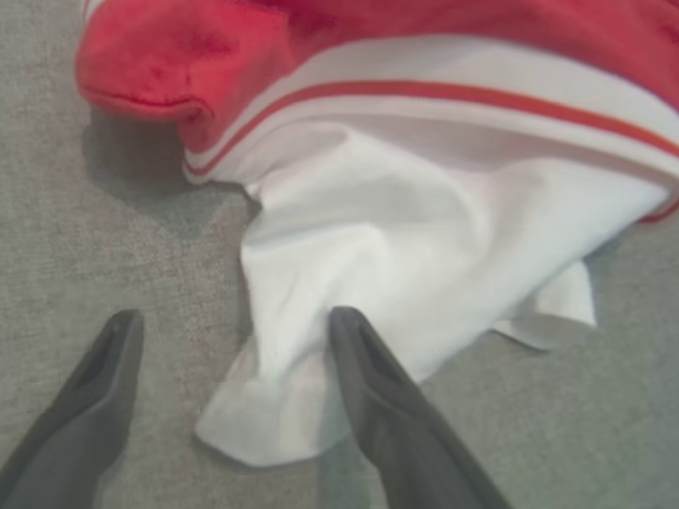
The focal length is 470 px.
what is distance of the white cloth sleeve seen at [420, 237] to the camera approx. 11.9 cm
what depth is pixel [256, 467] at approx. 9.4 cm
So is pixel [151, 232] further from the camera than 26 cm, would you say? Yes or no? no
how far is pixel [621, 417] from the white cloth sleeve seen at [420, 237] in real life approx. 8.2 cm
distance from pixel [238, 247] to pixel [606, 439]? approx. 11.2 cm
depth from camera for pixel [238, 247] approx. 11.2 cm
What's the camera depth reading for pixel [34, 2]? approx. 12.4 cm
